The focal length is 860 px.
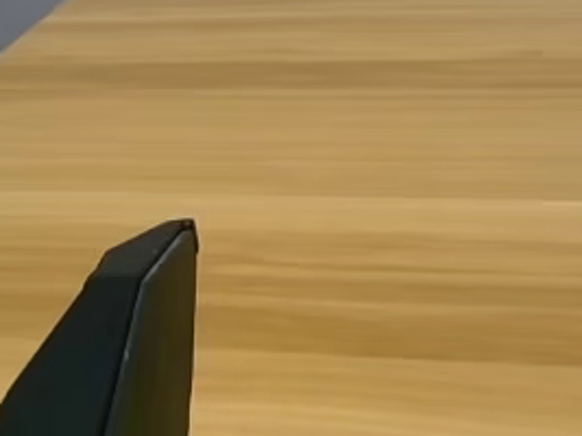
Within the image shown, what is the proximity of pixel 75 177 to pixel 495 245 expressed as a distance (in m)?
0.163

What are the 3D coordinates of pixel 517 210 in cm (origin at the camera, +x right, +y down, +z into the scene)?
(7.6, -0.3, 28.6)

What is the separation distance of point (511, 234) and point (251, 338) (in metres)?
0.092

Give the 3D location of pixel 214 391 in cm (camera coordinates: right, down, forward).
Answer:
(-2.0, 4.5, 22.8)

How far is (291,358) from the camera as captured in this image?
236 millimetres

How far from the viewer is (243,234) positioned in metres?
0.291

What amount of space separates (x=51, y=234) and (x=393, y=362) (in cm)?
13.6

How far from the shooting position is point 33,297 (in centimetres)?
27.3

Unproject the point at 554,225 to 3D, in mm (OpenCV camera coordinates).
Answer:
(86, 2, 278)

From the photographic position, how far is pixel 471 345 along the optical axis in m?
0.232

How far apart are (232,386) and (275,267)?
0.178ft

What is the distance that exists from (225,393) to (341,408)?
0.102ft

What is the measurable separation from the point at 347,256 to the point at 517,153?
8.8 cm

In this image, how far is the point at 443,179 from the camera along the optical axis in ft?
1.006

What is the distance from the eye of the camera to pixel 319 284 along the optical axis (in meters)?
0.263

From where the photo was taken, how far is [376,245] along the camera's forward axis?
27.7 cm

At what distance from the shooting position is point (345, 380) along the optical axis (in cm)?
22.6

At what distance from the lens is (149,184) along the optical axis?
325mm
